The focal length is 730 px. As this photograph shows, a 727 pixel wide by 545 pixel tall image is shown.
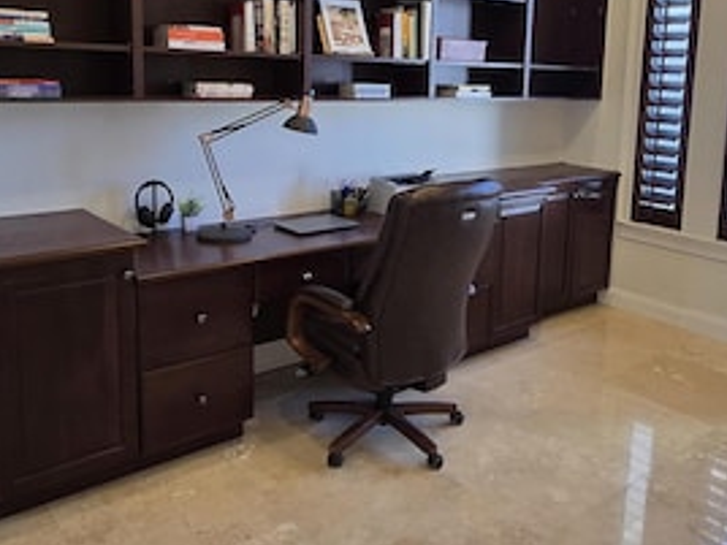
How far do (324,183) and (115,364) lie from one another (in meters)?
1.42

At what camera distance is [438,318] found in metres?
2.74

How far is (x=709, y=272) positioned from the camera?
4.04m

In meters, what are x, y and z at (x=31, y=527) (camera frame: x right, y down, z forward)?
(-1.03, 0.78, 2.55)

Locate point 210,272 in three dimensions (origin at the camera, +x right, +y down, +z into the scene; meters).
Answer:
(-0.54, -0.02, 2.75)

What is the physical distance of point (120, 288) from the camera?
2574 millimetres

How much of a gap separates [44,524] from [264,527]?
70cm

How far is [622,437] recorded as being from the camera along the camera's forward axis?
3034 millimetres

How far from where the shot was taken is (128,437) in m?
2.74

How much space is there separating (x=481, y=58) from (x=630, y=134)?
115 cm

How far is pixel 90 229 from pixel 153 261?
0.24m

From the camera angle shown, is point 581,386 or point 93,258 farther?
point 581,386

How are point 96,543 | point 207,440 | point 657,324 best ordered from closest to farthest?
point 96,543 < point 207,440 < point 657,324

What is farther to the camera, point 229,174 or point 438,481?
point 229,174

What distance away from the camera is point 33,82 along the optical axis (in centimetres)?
258

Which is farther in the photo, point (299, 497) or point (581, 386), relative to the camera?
point (581, 386)

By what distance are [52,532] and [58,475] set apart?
183 mm

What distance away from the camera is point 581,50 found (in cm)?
441

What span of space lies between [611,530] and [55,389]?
1.88 m

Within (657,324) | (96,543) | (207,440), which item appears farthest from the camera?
(657,324)

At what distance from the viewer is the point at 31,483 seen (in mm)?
2581

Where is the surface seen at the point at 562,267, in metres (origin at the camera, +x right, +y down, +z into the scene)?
(1.18, -0.05, 4.21)

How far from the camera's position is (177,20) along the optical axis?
3002mm
